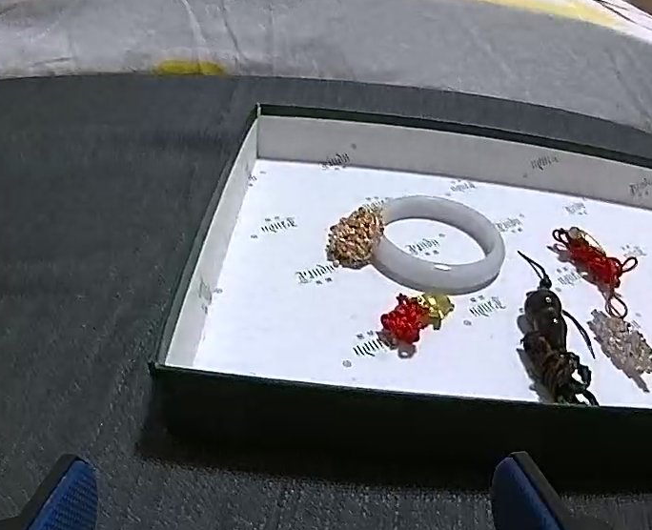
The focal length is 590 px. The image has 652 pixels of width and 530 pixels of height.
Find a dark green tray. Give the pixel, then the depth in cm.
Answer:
(515,423), 17.0 cm

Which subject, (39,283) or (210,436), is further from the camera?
(39,283)

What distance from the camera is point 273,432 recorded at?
0.180 m

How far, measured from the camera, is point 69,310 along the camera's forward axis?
0.759ft

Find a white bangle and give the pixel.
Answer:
(442, 254)

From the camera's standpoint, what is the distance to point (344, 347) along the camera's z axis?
0.228 meters

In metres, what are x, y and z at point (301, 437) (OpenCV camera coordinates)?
(-0.007, 0.054, 0.180)

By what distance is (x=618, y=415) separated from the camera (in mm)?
165

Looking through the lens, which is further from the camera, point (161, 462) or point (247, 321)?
point (247, 321)

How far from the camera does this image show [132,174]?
32.8 centimetres

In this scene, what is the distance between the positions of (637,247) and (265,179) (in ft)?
0.719

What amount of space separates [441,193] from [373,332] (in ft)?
0.419

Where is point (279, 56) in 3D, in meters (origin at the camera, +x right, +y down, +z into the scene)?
(-0.043, -0.202, 0.544)

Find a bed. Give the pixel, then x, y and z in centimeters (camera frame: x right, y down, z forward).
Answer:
(201,8), at (-12.0, -25.8, 53.7)

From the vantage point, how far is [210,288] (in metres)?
0.240

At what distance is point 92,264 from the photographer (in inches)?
10.17

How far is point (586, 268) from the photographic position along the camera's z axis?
0.286 m

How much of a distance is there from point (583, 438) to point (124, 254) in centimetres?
21.2

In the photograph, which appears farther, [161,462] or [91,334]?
[91,334]

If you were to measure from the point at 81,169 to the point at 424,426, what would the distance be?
0.261 meters
